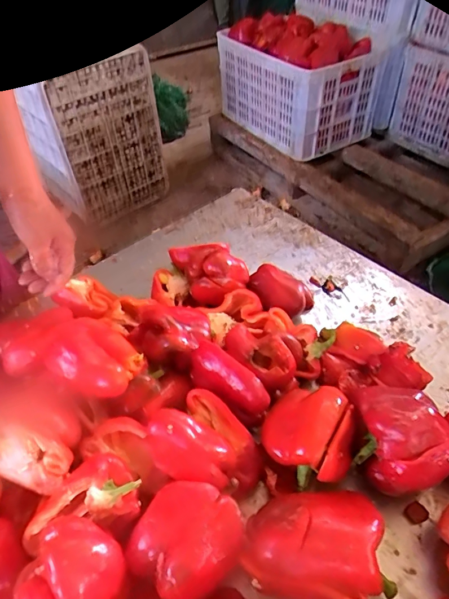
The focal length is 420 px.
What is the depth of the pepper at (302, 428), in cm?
47.2
